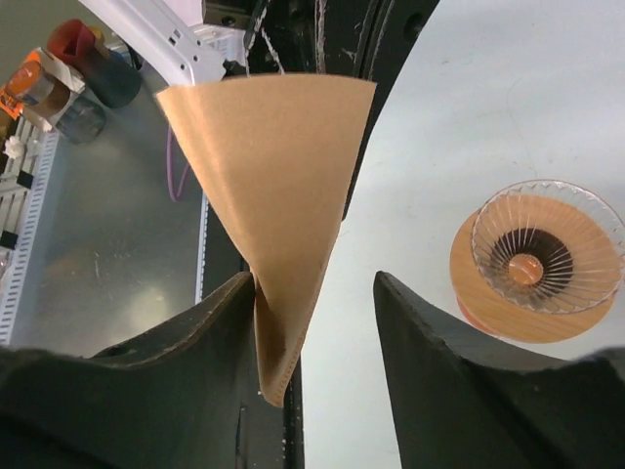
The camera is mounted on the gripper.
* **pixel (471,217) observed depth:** 322 millimeters
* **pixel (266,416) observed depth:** 453 millimeters
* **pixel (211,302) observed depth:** 109 millimeters
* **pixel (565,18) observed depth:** 526 millimeters
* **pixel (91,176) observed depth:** 686 millimeters
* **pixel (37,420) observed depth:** 41 millimeters
